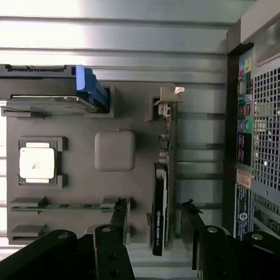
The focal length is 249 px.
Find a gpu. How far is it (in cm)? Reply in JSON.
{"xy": [160, 210], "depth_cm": 24.7}
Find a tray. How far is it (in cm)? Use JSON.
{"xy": [88, 188], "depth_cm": 31.8}
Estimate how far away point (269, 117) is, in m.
0.239
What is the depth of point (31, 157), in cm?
29.9
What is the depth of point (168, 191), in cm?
24.7
